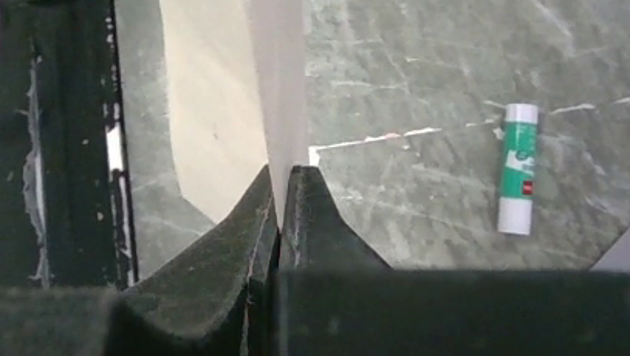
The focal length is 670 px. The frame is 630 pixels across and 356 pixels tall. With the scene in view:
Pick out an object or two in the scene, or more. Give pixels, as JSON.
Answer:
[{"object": "sheet", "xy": [246, 8]}]

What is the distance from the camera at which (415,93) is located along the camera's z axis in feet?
1.469

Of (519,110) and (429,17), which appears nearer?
(519,110)

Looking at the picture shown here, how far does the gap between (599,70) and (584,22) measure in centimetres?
3.3

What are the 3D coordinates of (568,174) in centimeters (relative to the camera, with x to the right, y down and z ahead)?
(16.2, -0.3, 43.1)

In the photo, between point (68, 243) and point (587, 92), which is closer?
point (587, 92)

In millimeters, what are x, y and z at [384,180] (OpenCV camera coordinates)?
(46, 0, 449)

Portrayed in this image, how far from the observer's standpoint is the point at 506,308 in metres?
0.034

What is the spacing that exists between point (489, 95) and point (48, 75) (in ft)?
1.034

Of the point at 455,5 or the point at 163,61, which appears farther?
the point at 163,61

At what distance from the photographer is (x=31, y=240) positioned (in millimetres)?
483

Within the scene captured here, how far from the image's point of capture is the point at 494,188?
438mm

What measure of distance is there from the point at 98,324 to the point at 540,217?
0.428m

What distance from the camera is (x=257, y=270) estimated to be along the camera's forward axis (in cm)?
9.3

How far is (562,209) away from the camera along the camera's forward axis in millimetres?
431

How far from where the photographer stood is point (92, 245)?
0.478 metres

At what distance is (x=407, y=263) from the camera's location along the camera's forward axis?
0.445m

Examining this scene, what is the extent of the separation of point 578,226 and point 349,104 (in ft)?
0.545
